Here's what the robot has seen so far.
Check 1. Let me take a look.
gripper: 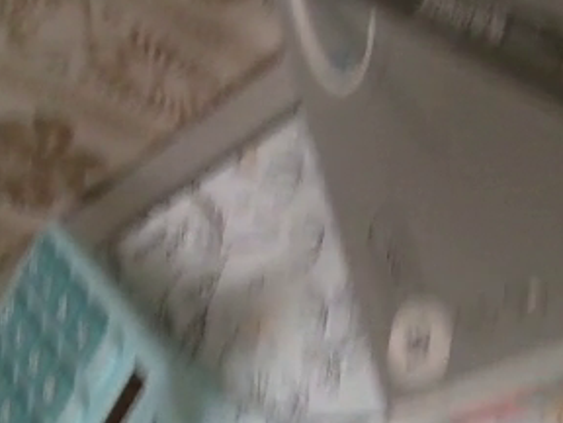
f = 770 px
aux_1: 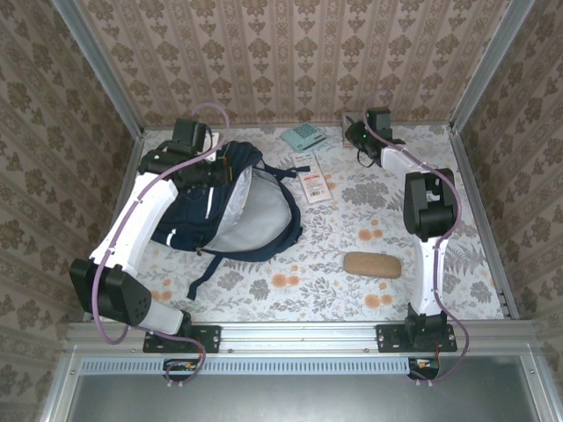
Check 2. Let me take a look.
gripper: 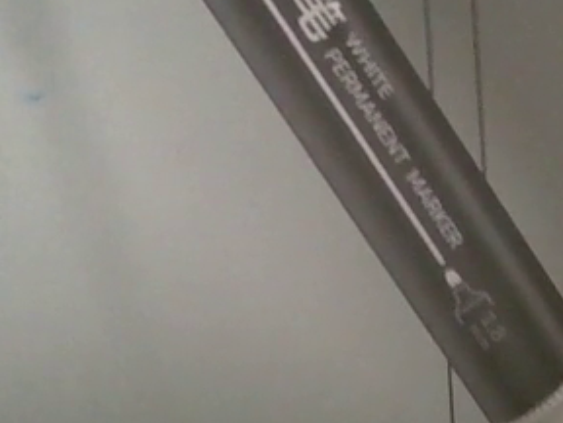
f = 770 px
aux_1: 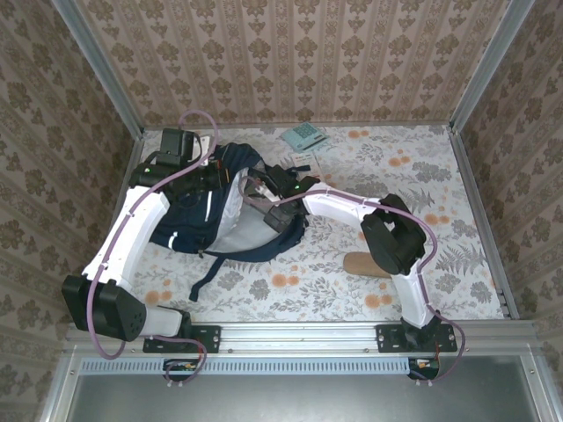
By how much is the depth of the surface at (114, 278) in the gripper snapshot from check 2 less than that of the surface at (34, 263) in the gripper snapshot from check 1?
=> 209 mm
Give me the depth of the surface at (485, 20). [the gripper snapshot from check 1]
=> ~167 mm
